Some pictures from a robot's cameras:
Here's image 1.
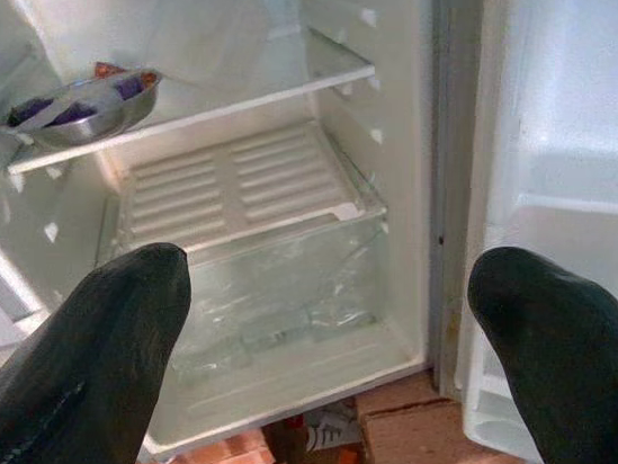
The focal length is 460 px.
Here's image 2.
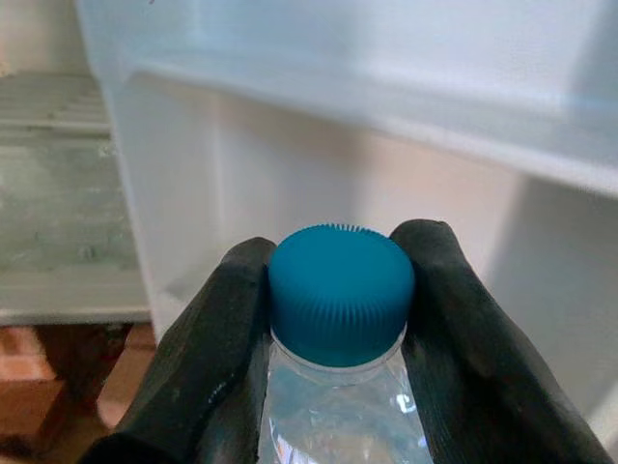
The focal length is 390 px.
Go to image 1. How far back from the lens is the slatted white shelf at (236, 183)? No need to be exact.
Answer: The estimated depth of the slatted white shelf at (236, 183) from the camera is 616 mm.
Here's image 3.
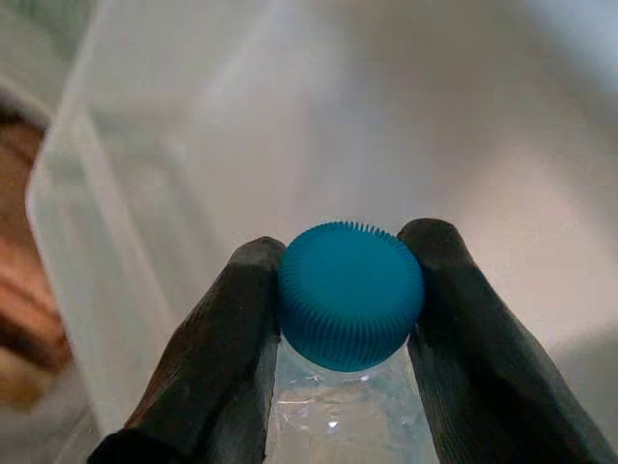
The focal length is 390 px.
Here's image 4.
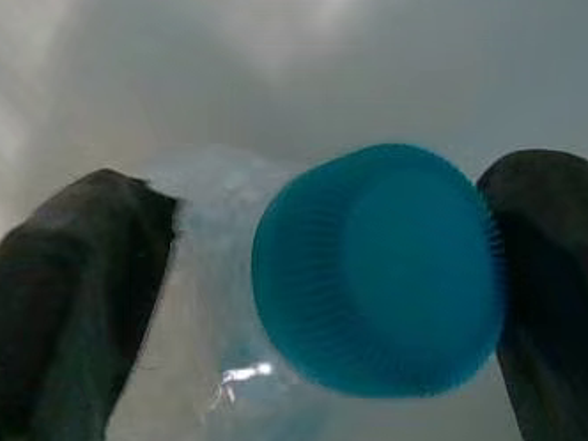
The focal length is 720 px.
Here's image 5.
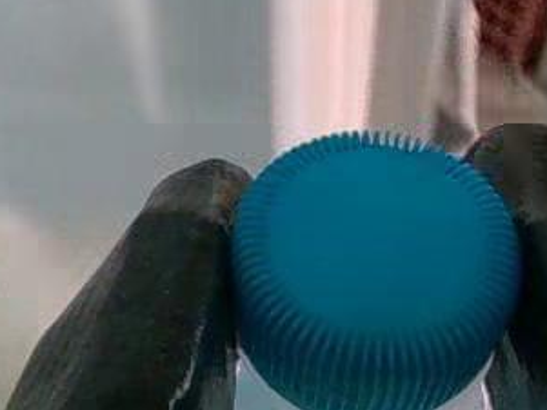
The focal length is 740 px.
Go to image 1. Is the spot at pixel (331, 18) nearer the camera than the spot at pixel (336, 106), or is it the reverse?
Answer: The nearer to the camera, of the spot at pixel (331, 18) and the spot at pixel (336, 106), is the spot at pixel (331, 18).
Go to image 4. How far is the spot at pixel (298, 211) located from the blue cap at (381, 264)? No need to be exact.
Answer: The Euclidean distance from the spot at pixel (298, 211) to the blue cap at (381, 264) measures 11 mm.
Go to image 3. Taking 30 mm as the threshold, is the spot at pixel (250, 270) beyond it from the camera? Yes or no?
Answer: Yes
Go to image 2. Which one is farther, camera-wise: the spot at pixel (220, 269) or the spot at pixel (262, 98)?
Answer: Measured from the camera, the farther of the spot at pixel (220, 269) and the spot at pixel (262, 98) is the spot at pixel (262, 98).
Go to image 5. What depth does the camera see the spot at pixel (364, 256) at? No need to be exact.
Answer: The distance between the lens and the spot at pixel (364, 256) is 75 mm.
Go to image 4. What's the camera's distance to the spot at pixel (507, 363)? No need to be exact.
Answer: The picture puts the spot at pixel (507, 363) at a depth of 91 mm.
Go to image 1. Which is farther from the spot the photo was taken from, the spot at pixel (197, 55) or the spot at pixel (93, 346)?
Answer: Between the spot at pixel (197, 55) and the spot at pixel (93, 346), the one lying at greater depth is the spot at pixel (197, 55).
